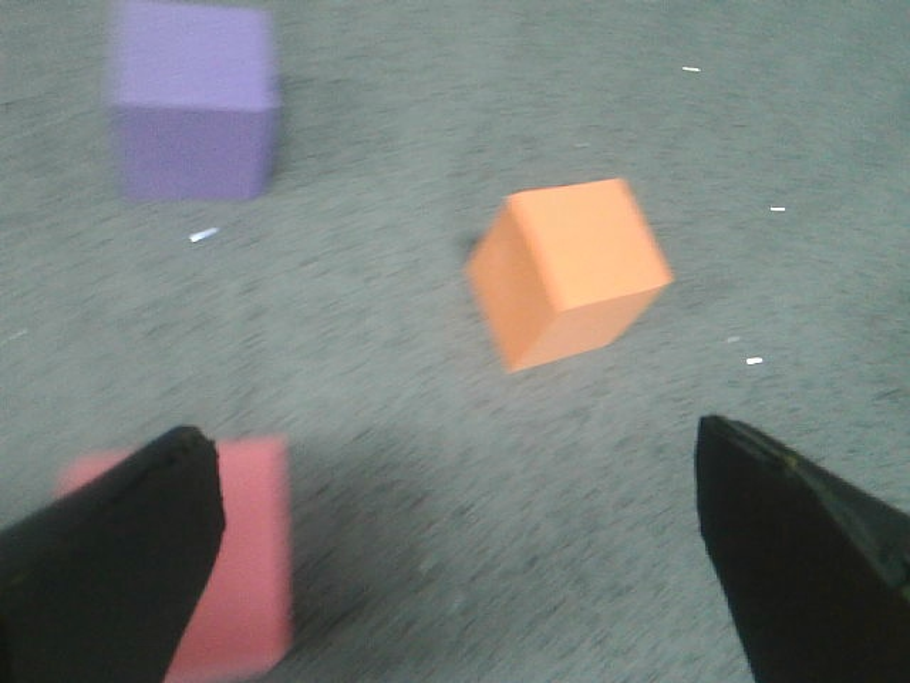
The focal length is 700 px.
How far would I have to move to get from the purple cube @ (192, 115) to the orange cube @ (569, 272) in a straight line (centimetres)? ~16.7 cm
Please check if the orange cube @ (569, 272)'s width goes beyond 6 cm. Yes
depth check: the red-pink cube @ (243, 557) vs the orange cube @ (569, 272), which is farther The orange cube
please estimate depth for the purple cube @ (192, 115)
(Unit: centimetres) ~28.4 cm
